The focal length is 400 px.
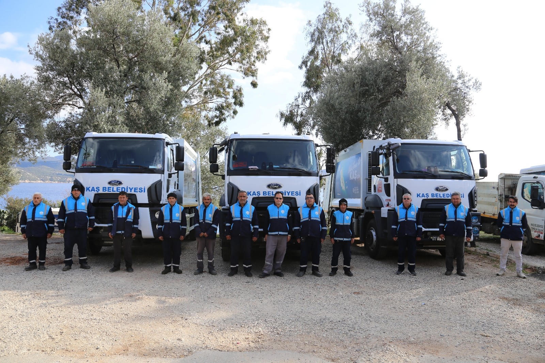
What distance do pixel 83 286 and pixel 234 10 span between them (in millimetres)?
22226

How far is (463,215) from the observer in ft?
27.6

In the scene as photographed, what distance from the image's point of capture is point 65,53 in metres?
17.0

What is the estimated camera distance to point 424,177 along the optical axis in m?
9.10

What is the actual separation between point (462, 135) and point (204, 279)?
1589cm

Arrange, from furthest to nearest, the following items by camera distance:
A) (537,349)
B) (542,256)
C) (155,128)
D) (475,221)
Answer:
(155,128) > (542,256) > (475,221) > (537,349)

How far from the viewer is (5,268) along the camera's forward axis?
8703 millimetres

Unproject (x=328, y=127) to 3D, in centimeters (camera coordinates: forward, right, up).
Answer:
(1866, 260, 250)

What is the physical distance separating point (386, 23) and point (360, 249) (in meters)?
11.9

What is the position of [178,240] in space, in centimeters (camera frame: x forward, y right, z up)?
(838, -195, -124)

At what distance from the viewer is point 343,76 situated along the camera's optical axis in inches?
751

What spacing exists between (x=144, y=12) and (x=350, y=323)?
853 inches

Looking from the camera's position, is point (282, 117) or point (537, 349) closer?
point (537, 349)

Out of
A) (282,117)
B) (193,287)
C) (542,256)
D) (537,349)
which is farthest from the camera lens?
(282,117)

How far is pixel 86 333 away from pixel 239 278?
3545 millimetres

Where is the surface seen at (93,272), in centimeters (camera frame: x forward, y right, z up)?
(832, -369, -188)

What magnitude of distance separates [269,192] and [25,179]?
19380 millimetres

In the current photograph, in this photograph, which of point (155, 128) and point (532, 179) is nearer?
point (532, 179)

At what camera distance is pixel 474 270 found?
30.1 ft

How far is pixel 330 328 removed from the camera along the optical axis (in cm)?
520

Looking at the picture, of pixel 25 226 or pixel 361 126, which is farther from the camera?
pixel 361 126

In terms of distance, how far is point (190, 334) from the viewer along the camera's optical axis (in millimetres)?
4863

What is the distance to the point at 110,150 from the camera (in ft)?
29.8
